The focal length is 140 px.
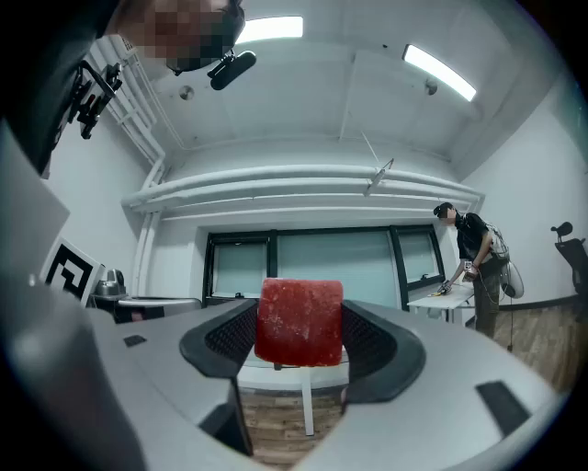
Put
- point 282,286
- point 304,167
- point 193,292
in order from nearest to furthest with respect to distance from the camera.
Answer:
point 282,286 < point 304,167 < point 193,292

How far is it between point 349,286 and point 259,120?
2520mm

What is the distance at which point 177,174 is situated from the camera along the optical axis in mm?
1571

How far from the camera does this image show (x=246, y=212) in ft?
4.979

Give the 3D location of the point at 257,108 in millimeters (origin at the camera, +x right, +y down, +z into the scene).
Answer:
(-512, -1664, 1429)

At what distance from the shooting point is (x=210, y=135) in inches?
65.87

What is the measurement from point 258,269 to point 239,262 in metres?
0.269

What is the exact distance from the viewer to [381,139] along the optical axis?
1.851m

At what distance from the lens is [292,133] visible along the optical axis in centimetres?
182.5

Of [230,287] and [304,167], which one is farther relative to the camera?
[230,287]

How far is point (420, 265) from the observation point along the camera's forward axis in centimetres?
163.2

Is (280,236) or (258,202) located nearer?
(258,202)

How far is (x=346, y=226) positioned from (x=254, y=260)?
1.239 m

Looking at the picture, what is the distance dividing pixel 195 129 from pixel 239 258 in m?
2.053

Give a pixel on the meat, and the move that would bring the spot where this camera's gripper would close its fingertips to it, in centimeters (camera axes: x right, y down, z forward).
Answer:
(300, 323), offset (1.0, 0.8, -2.1)

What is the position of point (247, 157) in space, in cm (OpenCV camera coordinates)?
(-65.3, -101.7, 166.5)

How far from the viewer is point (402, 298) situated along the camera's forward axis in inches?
56.81

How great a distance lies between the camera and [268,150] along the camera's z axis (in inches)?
67.36
